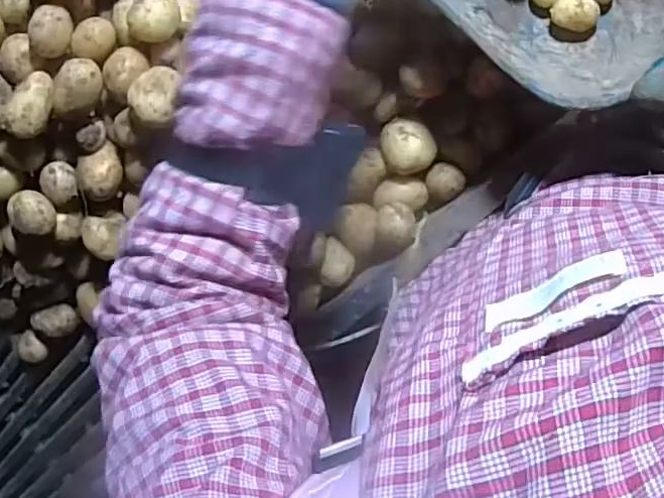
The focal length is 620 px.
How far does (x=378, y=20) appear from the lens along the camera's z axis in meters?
0.52

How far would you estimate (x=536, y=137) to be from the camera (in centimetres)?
49.8

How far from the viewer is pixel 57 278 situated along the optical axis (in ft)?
2.21

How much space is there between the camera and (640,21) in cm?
40.4

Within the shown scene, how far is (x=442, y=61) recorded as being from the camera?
1.658 ft

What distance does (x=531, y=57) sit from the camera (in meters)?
0.43

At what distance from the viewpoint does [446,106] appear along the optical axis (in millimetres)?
516

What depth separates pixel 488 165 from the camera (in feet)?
1.70
